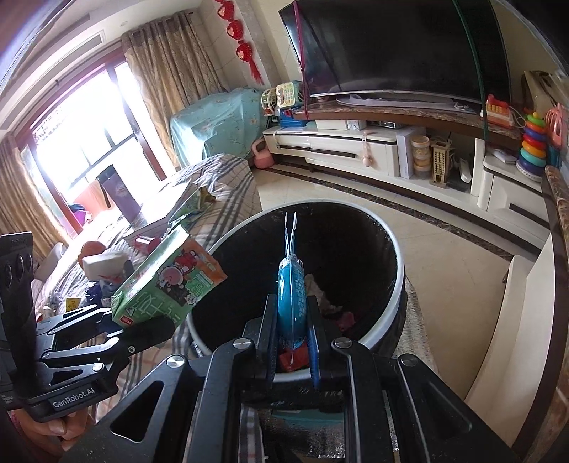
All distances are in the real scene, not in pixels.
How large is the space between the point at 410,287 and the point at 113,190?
0.84 metres

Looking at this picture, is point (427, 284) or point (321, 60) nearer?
point (427, 284)

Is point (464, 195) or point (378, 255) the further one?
point (464, 195)

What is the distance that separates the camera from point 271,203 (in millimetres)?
1339

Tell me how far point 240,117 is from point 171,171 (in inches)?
50.27

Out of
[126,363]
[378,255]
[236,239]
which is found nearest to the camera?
[126,363]

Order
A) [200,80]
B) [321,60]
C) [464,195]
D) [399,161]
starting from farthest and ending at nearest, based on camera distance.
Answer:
[200,80] → [321,60] → [399,161] → [464,195]

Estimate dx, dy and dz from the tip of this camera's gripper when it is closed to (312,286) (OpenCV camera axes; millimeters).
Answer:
(34, 24, 185)

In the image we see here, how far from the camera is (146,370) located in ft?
0.57

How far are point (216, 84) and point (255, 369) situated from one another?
292.9 cm

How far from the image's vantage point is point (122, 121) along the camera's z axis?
8.163 ft

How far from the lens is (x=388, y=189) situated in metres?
1.04

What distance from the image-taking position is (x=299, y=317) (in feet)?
0.32

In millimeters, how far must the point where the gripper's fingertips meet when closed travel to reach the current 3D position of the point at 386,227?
113

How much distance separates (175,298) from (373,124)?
122.2 centimetres

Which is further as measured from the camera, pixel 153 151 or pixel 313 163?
pixel 153 151

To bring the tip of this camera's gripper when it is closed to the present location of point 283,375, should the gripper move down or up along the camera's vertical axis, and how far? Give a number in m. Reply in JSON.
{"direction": "down", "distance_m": 0.043}

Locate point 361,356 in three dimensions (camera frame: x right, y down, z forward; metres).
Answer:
(0.026, 0.041, 0.070)

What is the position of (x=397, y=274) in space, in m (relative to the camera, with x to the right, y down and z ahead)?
(0.078, 0.022, 0.143)

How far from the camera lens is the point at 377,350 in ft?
0.41

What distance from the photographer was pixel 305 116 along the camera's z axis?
118.8 centimetres

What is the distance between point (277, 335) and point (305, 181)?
1.40 meters

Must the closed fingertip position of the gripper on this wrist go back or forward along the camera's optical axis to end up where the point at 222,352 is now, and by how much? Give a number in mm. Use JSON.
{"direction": "back", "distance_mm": 57}

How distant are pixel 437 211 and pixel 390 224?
25.1cm

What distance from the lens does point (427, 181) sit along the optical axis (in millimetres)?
841

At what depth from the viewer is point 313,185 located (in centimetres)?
134.6

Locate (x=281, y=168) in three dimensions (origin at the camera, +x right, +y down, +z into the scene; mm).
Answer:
(-57, -602, 1674)
